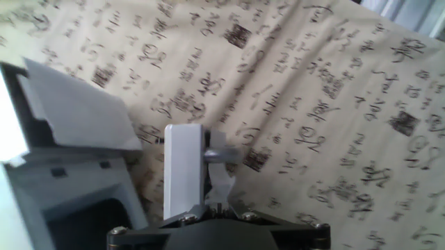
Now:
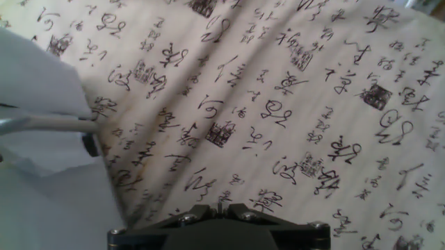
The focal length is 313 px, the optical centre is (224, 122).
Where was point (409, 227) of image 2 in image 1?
out of view
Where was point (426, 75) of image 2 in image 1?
out of view
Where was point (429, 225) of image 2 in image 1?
out of view
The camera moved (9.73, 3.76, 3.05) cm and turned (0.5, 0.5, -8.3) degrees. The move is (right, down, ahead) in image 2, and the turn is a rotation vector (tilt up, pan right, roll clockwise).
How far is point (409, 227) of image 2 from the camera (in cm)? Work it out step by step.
Match in image 1: out of view, so can't triangulate
Depth ≈ 43.9 cm
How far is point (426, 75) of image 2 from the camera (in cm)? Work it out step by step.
Match in image 1: out of view, so can't triangulate
Depth ≈ 45.0 cm
